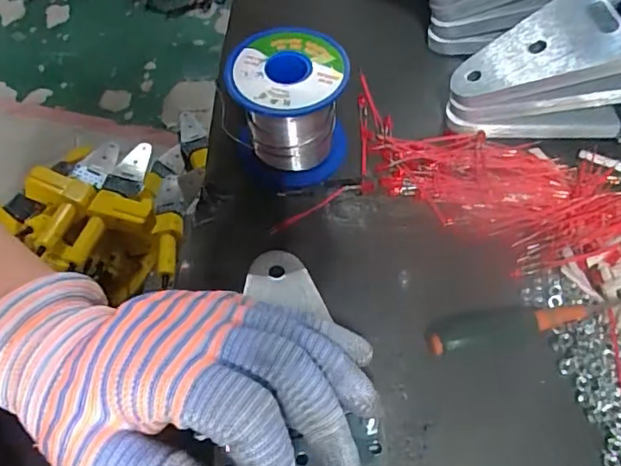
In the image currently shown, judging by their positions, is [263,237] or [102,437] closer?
[102,437]

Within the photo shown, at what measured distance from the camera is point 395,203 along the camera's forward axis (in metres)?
0.317

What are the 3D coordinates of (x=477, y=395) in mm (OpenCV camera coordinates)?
(78, 76, 257)

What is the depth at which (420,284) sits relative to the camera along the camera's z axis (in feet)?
0.942

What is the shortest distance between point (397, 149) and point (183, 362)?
0.198m

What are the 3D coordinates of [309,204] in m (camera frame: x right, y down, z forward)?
(-0.001, -0.016, 0.317)

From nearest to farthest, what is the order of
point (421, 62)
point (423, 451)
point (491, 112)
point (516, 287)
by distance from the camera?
point (423, 451) → point (516, 287) → point (491, 112) → point (421, 62)

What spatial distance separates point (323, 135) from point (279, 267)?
0.086 metres

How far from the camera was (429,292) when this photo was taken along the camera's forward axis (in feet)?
0.932

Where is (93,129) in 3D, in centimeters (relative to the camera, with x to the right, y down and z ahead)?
(-56.9, -27.3, 143.5)

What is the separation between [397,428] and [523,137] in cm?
19.3

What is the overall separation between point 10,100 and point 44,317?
4.917ft

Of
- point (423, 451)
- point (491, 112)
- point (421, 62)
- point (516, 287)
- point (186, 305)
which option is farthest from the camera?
point (421, 62)

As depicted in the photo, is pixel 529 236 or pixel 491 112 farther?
pixel 491 112

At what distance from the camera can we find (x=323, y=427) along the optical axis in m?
0.200

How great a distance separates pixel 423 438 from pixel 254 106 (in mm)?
180

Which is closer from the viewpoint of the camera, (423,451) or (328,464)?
(328,464)

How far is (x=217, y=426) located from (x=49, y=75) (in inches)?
65.11

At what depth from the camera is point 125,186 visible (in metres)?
1.039

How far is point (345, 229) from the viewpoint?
1.008 feet

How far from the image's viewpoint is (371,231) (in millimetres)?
306

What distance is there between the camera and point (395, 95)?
48.3cm

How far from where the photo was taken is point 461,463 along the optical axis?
0.242 m
